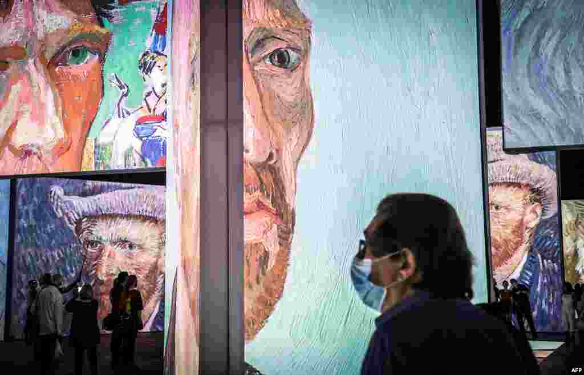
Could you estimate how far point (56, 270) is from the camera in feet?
45.2

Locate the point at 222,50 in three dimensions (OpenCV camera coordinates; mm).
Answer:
(-378, -741, 3730)

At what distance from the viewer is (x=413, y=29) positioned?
3619 millimetres

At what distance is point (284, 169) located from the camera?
3641 mm

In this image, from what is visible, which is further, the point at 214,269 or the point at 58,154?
the point at 58,154

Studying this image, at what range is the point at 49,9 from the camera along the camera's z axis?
7473mm

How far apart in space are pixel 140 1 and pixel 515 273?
10007 millimetres

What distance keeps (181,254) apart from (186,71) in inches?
41.9

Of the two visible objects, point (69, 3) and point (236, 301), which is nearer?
point (236, 301)

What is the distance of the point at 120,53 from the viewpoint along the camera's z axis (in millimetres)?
7809

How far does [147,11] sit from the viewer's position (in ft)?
26.2

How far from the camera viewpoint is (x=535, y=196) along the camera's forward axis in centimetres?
1459

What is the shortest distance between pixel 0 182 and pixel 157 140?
21.5 ft

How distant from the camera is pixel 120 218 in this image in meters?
14.4

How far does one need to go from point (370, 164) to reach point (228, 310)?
105cm

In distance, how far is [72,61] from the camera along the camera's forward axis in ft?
24.6

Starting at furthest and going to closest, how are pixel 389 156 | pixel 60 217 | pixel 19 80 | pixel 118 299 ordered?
pixel 60 217 → pixel 118 299 → pixel 19 80 → pixel 389 156

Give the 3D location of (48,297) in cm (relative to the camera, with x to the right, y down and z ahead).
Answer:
(-284, 128, 806)

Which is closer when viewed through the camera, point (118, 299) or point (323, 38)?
point (323, 38)

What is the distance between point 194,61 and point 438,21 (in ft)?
4.43

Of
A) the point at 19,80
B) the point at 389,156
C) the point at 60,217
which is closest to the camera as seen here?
the point at 389,156

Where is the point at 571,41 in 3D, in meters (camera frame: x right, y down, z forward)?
(1.62, -0.84, 4.00)

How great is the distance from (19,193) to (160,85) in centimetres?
691
